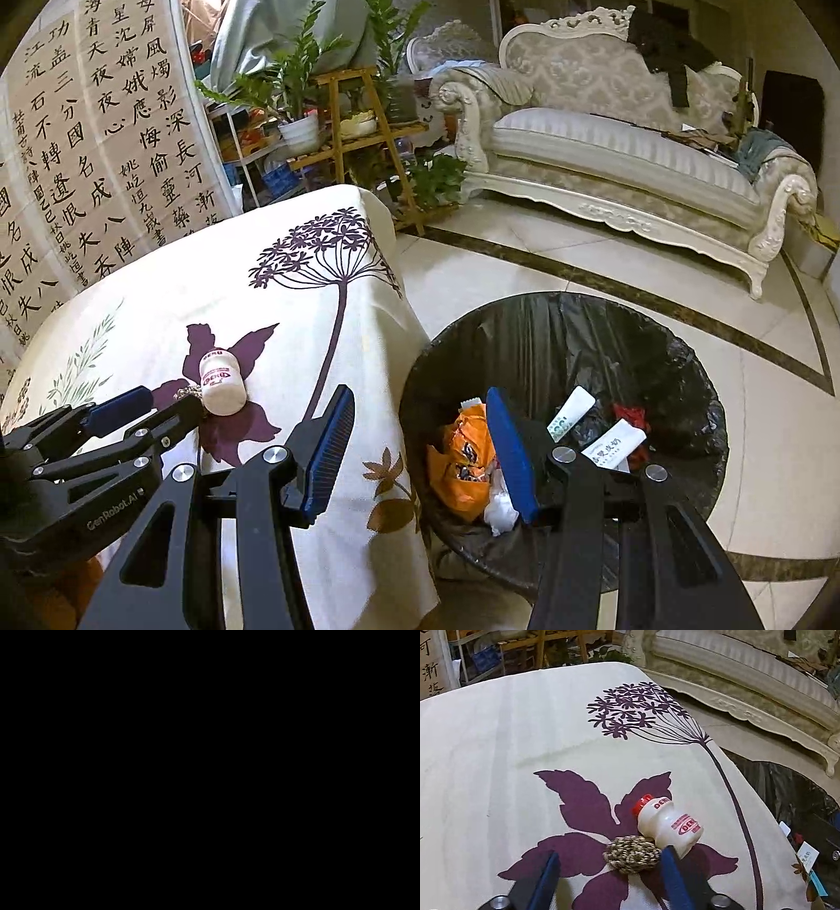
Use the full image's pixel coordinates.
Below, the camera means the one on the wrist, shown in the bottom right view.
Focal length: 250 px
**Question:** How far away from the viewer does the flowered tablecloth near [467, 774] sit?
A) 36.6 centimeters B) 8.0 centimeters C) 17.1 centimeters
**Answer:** C

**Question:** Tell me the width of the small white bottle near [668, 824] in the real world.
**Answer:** 2.2 centimeters.

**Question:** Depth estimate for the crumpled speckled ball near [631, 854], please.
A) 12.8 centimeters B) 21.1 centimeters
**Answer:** A

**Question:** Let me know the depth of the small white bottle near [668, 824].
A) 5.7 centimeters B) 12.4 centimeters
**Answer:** B

